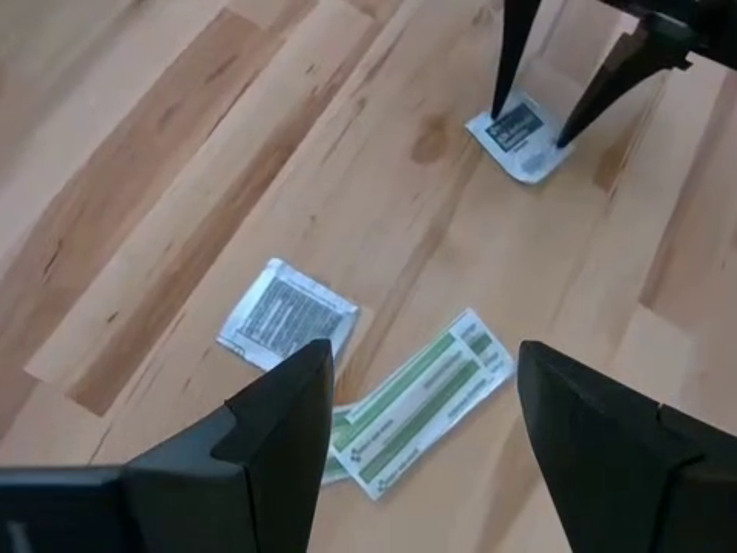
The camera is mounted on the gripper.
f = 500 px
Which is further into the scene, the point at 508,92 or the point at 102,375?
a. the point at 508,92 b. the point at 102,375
a. the point at 508,92
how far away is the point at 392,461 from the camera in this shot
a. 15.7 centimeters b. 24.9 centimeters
b. 24.9 centimeters
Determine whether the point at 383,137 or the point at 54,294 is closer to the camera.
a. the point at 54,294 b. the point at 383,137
a. the point at 54,294
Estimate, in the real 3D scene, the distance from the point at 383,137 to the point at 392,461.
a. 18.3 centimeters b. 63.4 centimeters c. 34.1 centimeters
a. 18.3 centimeters
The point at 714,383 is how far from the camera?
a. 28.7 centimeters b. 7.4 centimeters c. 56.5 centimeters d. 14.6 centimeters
a. 28.7 centimeters
